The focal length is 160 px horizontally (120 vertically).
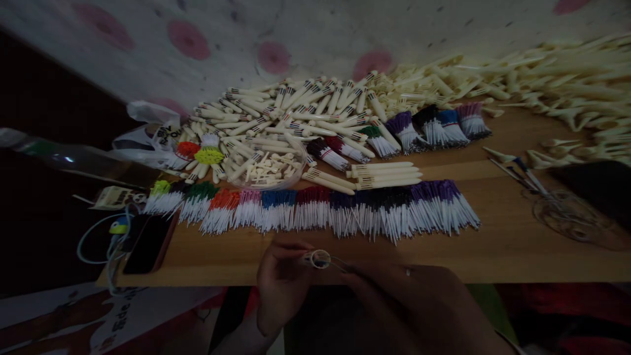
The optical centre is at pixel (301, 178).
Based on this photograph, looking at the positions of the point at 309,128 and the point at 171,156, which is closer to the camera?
the point at 309,128

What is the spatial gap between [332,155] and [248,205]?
0.232 meters

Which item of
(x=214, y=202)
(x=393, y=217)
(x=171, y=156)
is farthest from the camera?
(x=171, y=156)

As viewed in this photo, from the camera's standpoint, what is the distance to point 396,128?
0.334 meters

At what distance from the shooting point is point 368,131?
13.66 inches

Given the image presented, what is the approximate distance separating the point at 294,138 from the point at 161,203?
39.6 cm

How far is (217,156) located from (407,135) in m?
0.427

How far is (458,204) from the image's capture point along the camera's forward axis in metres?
0.259

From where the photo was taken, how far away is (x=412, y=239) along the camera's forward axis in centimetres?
25.1

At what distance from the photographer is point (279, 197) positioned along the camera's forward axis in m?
0.331

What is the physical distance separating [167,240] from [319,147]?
1.391 feet

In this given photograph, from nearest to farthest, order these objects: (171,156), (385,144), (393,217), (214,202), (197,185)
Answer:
1. (393,217)
2. (385,144)
3. (214,202)
4. (197,185)
5. (171,156)

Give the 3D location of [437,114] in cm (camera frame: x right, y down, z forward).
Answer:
(27.6, -17.1, 31.5)

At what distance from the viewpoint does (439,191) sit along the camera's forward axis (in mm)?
266

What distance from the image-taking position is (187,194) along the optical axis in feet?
1.290

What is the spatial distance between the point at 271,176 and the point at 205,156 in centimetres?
17.0

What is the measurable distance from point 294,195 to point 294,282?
18.3 centimetres

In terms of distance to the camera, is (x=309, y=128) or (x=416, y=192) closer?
(x=416, y=192)

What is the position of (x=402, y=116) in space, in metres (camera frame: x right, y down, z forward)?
(0.209, -0.169, 0.322)

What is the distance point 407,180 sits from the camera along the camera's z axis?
0.292 m

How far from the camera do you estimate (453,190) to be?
0.271 m

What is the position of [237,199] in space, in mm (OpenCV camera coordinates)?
(-143, 62, 346)

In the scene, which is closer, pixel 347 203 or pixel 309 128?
pixel 347 203
